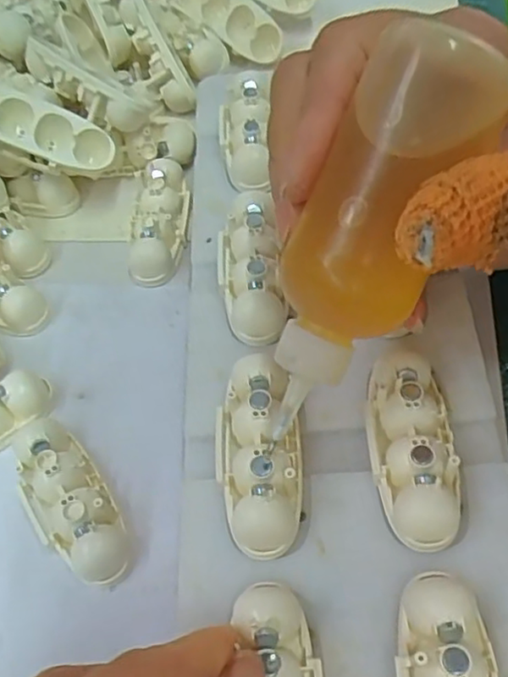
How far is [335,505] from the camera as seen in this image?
18.9cm

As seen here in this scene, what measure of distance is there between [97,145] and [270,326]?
121 millimetres

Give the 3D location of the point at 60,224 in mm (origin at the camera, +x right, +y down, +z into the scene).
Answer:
(-86, -51, 293)

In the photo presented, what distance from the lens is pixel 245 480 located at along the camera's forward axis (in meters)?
0.186

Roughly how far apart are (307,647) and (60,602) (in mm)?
84

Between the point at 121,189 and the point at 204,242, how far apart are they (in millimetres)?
71

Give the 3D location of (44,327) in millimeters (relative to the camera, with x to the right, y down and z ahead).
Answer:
(-84, -4, 260)

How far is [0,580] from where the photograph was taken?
0.673 feet

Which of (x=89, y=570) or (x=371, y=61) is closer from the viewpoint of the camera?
(x=371, y=61)

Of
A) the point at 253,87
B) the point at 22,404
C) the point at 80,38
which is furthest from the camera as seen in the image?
the point at 80,38

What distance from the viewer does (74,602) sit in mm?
199

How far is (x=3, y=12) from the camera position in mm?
294

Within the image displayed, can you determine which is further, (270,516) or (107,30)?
(107,30)

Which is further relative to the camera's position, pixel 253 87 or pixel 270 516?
pixel 253 87

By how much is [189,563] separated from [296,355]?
0.228ft

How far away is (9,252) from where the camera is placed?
0.271 metres

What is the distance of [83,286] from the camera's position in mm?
271

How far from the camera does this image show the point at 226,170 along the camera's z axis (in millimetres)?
269

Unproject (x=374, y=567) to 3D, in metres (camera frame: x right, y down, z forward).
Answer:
(0.034, 0.064, 0.177)

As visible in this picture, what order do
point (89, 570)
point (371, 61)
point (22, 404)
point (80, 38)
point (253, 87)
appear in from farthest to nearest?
1. point (80, 38)
2. point (253, 87)
3. point (22, 404)
4. point (89, 570)
5. point (371, 61)

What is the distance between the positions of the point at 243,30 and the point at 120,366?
0.641 feet

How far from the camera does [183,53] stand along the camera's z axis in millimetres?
334

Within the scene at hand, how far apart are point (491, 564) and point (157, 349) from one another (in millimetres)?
141
